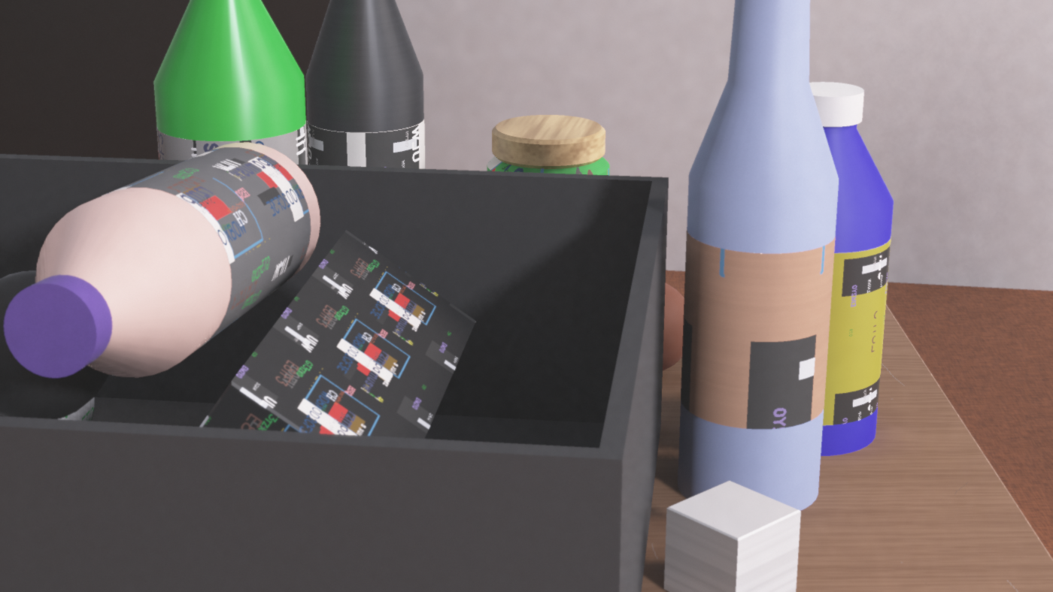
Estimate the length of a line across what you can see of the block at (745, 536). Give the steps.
Real span ~ 4.9 cm
Opposite edges: (666, 536), (799, 536)
Span in pixels = 799 - 666 = 133 px
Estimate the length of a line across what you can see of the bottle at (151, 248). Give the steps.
Real span ~ 6.1 cm
Opposite edges: (125, 186), (195, 349)
Span in pixels = sqrt((195 - 125)**2 + (349 - 186)**2) = 177 px
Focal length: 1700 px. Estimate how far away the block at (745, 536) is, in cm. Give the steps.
Depth = focal length * real span / span in pixels = 1700 * 4.9 / 133 = 62.6 cm
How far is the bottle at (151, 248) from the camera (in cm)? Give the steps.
Depth = focal length * real span / span in pixels = 1700 * 6.1 / 177 = 58.6 cm
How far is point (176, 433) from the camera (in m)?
0.489
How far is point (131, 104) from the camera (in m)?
3.384
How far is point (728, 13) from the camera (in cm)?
358.8
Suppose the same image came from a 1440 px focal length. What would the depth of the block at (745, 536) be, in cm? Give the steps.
Depth = focal length * real span / span in pixels = 1440 * 4.9 / 133 = 53.1 cm
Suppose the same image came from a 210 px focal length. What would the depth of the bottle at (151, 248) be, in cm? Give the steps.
Depth = focal length * real span / span in pixels = 210 * 6.1 / 177 = 7.2 cm
